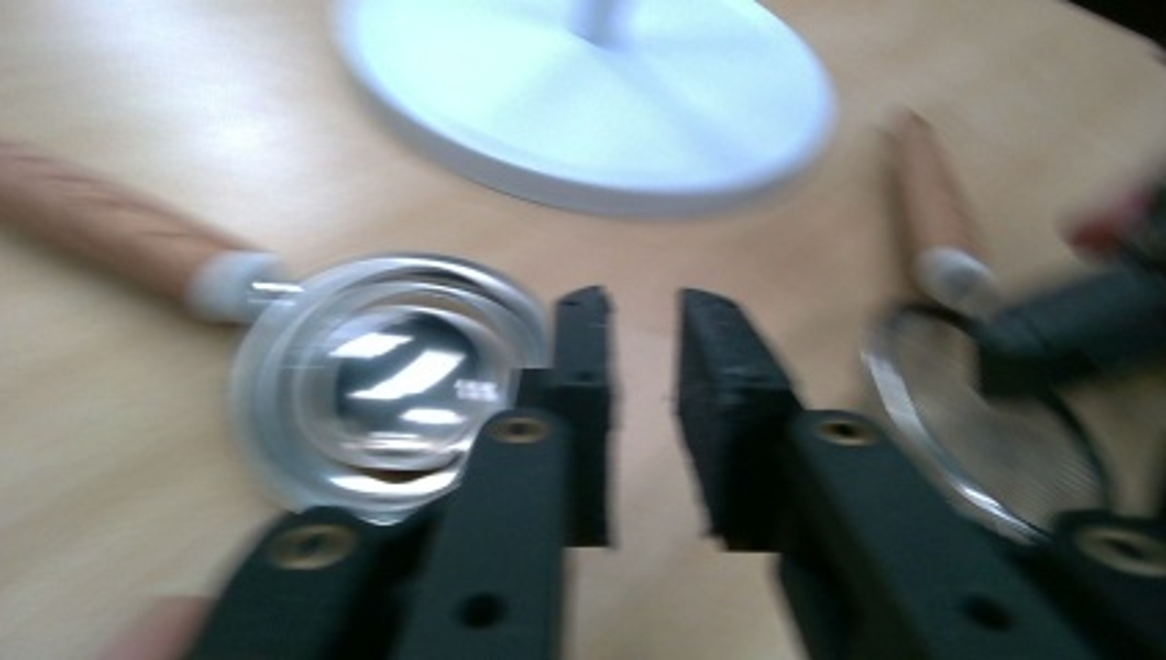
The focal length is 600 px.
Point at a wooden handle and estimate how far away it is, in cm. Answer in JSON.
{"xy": [70, 207], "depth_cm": 14.3}
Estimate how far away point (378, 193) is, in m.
0.19
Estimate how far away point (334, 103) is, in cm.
21.4
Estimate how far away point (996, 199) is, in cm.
25.2
